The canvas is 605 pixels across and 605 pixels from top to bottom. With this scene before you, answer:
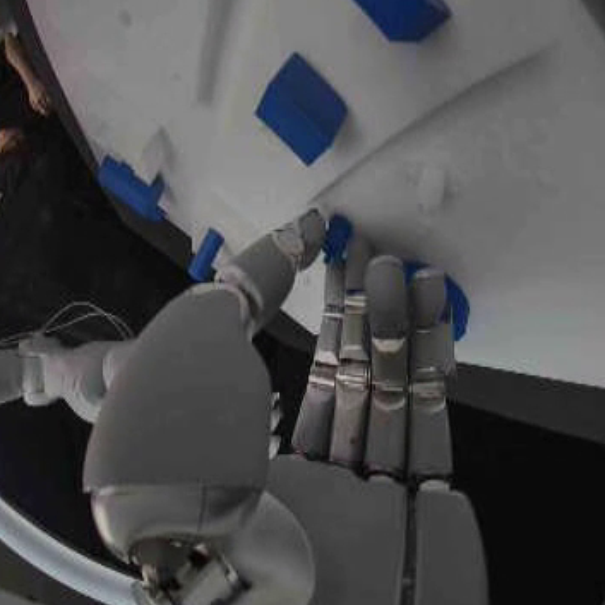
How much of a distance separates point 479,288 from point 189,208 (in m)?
0.24

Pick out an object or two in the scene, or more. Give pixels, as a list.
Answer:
- board (520, 170)

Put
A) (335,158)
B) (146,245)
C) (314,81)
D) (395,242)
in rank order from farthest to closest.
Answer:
(146,245)
(395,242)
(335,158)
(314,81)

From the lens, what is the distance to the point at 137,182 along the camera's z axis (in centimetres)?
16.4

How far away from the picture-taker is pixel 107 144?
0.426 ft

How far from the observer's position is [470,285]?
102 mm

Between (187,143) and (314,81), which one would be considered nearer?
(314,81)

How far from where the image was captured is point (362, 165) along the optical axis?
87mm

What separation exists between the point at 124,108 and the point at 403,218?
0.560 feet

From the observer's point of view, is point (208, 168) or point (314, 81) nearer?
point (314, 81)

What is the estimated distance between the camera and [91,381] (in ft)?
0.79

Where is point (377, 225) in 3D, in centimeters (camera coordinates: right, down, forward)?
(3.7, -3.0, 11.0)

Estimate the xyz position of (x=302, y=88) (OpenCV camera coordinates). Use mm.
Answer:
(1, -48, 55)

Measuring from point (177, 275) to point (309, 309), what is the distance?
54.6 cm

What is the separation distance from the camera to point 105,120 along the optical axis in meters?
0.11

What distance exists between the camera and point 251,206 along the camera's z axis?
14.6 cm

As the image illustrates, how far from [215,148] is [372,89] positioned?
9.5 cm

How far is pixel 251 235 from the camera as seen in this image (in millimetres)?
176
